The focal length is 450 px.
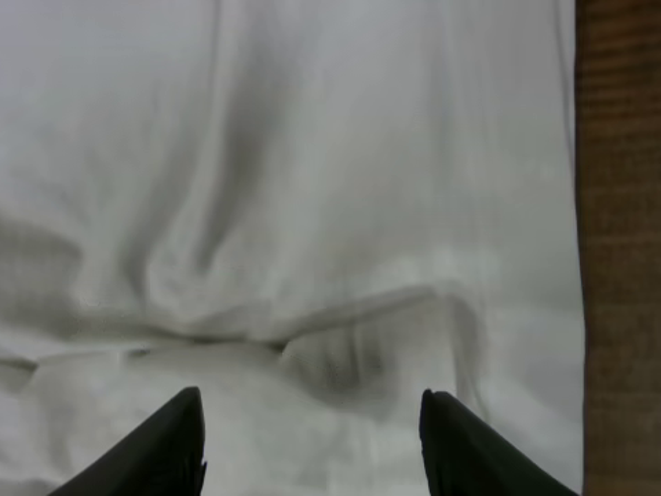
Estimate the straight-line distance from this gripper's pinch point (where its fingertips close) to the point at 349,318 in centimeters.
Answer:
4.2

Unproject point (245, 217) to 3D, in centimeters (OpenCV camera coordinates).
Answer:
(-2.6, -0.9, 13.5)

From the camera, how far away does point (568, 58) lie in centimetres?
10.7

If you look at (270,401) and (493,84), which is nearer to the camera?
(493,84)

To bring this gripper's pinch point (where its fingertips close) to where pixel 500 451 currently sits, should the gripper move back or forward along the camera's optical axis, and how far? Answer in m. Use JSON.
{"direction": "back", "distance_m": 0.028}

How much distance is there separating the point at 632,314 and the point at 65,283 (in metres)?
0.178

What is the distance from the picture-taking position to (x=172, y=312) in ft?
0.488

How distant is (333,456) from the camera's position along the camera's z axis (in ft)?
0.475

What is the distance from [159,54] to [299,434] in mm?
127

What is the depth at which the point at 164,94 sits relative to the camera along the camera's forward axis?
0.134 metres

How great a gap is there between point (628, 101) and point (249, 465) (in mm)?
155

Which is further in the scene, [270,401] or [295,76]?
[270,401]

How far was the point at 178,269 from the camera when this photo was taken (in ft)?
0.476

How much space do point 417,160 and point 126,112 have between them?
9.2cm

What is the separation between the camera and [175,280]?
0.479ft

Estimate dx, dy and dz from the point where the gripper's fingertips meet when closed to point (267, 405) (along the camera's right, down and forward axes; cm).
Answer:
(-1.9, 1.7, 5.2)

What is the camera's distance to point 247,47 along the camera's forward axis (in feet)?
0.411

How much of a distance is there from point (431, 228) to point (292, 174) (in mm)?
42

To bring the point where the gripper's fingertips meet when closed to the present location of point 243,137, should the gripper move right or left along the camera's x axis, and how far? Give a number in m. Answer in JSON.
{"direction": "left", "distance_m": 0.024}

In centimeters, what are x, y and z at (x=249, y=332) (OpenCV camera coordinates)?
(-2.6, 2.7, 14.3)

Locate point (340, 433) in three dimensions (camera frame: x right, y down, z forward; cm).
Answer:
(0.3, 5.9, 14.3)

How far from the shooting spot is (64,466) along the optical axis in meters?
0.175

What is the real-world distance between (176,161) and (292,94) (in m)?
0.042

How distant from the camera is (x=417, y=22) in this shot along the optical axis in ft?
0.372
